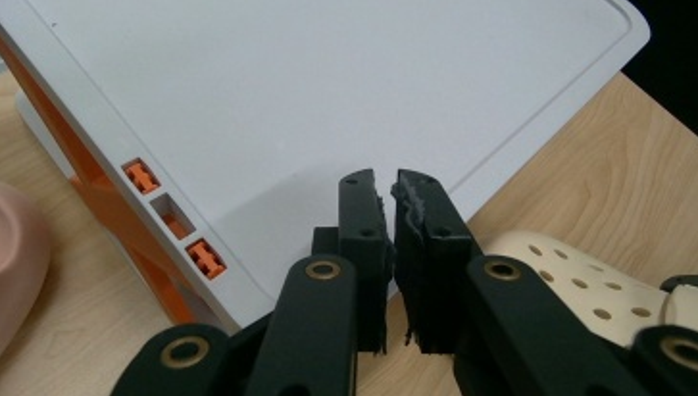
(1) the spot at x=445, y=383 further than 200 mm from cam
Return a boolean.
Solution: True
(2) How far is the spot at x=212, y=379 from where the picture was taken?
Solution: 5.3 cm
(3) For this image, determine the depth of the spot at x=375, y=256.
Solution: 7.7 cm
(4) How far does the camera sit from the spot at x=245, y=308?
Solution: 8.6 cm
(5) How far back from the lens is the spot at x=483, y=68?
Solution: 16.1 cm
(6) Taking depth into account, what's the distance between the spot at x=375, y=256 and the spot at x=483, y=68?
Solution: 11.4 cm
